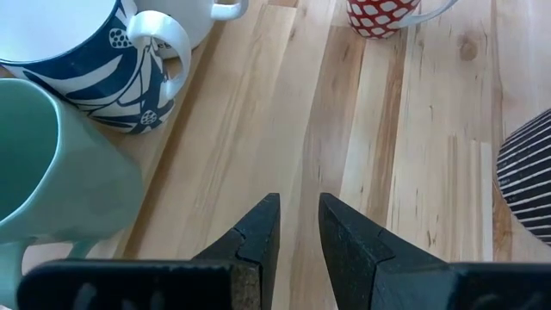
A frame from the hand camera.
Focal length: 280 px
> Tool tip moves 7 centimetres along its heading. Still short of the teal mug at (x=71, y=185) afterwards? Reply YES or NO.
NO
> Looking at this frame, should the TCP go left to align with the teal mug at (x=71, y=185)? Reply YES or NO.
YES
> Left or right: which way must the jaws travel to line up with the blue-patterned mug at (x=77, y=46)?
left
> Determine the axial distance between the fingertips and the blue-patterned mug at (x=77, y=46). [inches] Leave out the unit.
2.3
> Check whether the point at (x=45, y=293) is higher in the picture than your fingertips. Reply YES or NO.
NO
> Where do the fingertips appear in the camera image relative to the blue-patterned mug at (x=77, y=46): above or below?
below
